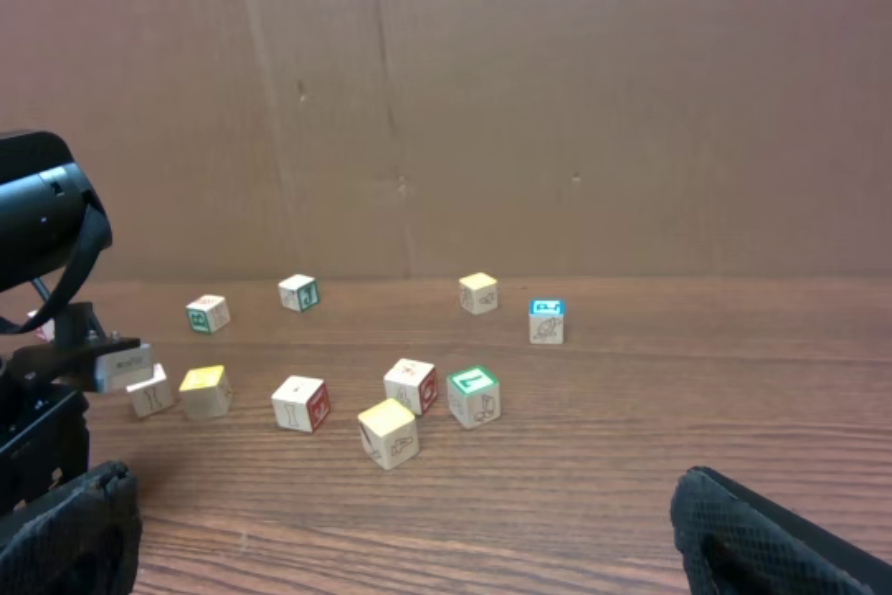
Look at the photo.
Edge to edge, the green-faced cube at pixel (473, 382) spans 3.8 cm.
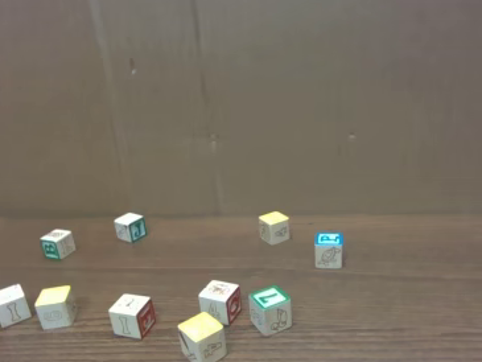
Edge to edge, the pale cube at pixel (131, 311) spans 4.5 cm.
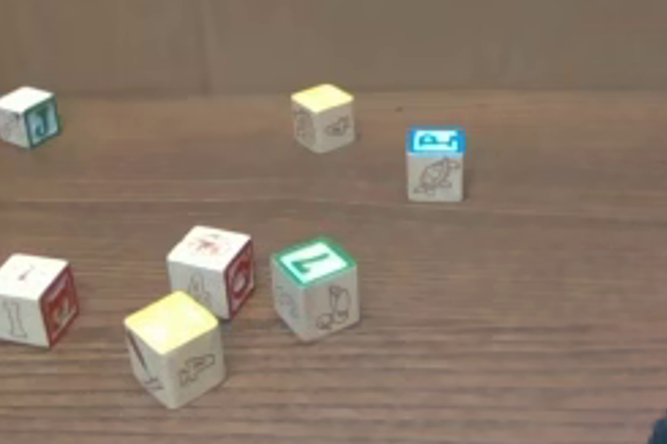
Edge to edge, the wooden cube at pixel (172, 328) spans 4.2 cm.
